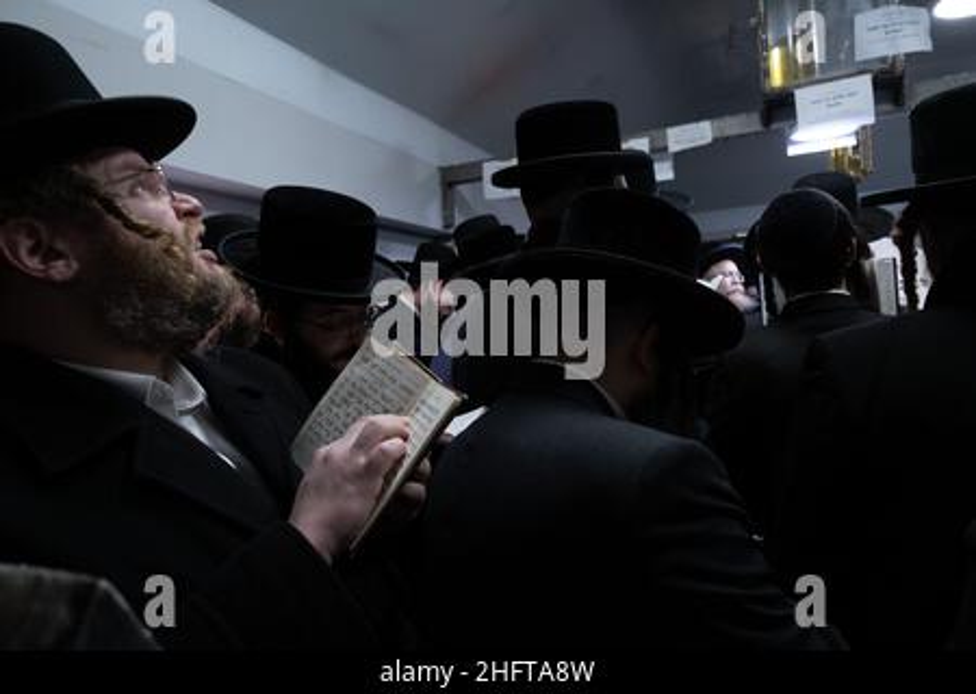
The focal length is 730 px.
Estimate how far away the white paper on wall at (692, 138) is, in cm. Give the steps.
Endpoints: (666, 141), (713, 131)
Actual size ≈ 25.9 cm
Size in the image = √((713 - 666)² + (141 - 131)²) = 48 px
Distance from the camera = focal length × actual size / size in the image = 730 × 25.9 / 48 = 393.9 cm
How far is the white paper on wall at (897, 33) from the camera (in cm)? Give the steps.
Endpoints: (853, 36), (931, 25)
Actual size ≈ 29.6 cm
Size in the image = √((931 - 853)² + (36 - 25)²) = 79 px
Distance from the camera = focal length × actual size / size in the image = 730 × 29.6 / 79 = 273.5 cm
